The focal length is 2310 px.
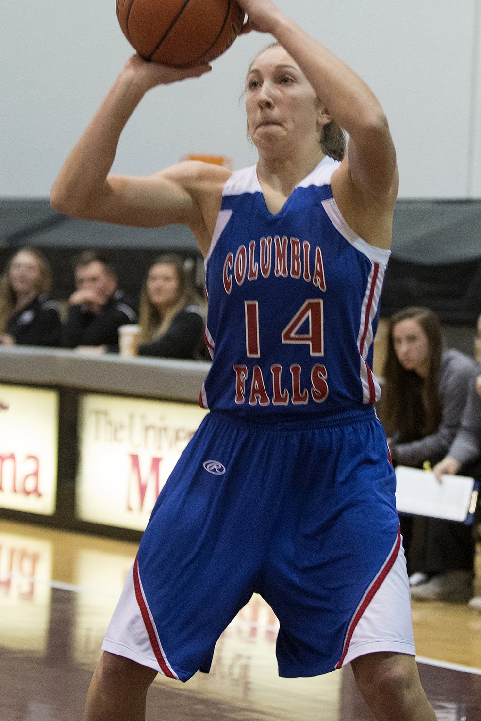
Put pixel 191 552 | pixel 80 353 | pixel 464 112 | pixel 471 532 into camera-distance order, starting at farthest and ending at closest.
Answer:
pixel 464 112 → pixel 80 353 → pixel 471 532 → pixel 191 552

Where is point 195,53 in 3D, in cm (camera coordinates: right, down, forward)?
(-10, -69, 521)

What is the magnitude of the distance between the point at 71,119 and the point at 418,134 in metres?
6.20

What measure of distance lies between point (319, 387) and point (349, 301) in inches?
7.9

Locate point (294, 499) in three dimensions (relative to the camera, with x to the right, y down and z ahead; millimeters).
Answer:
(119, 307, 5100)

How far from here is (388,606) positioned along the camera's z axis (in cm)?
475

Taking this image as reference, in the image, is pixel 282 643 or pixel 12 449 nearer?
pixel 282 643

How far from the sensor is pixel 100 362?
1354 cm

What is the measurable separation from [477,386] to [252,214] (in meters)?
6.29

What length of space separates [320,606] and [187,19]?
1320mm

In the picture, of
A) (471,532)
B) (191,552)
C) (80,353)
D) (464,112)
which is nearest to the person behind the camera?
(191,552)

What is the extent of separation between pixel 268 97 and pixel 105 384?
27.2 feet

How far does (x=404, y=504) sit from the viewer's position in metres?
11.3

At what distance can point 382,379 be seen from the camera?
12.3m

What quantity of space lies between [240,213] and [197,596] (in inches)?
35.9

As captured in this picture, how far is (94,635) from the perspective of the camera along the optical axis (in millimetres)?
9453

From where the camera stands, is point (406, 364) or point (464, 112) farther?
point (464, 112)

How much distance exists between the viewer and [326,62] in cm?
474

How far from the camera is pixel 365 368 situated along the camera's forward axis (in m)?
5.21

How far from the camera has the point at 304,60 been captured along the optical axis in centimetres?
474

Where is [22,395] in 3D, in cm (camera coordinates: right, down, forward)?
(-134, 22, 1417)

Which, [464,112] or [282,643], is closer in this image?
[282,643]

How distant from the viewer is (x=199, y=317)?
46.0ft
